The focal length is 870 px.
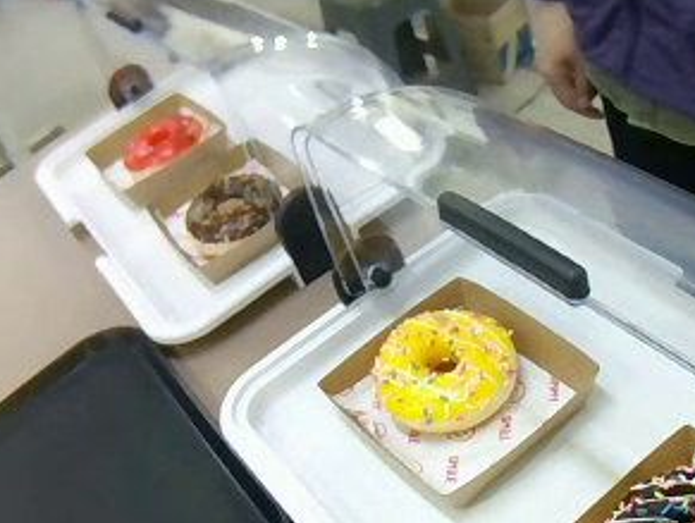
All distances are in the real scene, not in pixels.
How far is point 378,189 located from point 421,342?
223 millimetres

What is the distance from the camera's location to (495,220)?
1.226ft

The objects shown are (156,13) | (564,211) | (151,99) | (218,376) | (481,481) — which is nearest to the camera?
(564,211)

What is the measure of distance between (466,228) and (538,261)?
48 mm

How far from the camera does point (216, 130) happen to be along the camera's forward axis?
911 mm

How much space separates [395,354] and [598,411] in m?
0.14

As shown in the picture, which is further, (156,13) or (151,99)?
(151,99)

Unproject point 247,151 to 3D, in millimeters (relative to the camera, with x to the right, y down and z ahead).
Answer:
(-103, -112, 872)

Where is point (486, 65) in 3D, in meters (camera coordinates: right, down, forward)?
(0.424, -0.627, 2.681)

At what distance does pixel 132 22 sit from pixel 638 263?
0.54m

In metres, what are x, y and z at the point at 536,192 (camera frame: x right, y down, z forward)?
(0.095, -0.036, 0.433)

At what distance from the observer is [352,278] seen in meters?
0.62

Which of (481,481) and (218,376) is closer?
(481,481)

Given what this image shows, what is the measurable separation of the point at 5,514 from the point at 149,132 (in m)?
0.46

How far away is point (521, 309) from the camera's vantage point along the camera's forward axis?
0.60 m

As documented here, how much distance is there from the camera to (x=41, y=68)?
3777 millimetres

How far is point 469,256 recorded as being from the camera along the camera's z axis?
0.66 m

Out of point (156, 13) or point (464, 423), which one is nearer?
point (464, 423)

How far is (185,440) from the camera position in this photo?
0.62 meters

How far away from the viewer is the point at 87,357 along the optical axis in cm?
73.8

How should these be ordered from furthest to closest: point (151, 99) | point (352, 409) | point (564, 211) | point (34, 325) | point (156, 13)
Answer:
point (151, 99), point (34, 325), point (156, 13), point (352, 409), point (564, 211)

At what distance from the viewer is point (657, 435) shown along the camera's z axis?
0.48m

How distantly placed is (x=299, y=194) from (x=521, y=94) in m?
2.06
